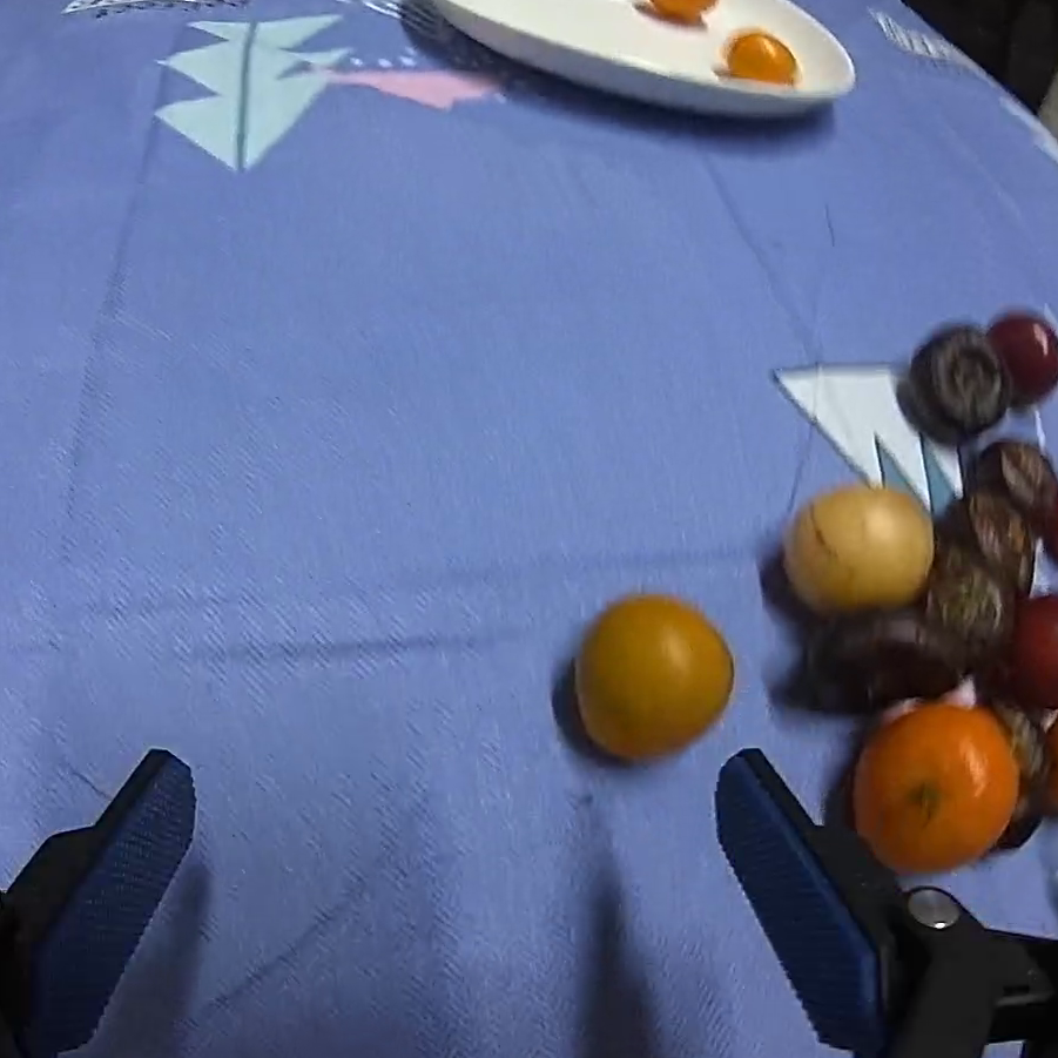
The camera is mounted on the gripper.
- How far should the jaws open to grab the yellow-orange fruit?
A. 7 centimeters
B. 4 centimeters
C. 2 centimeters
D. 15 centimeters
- B. 4 centimeters
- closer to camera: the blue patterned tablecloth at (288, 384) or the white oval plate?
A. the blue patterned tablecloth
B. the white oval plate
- A. the blue patterned tablecloth
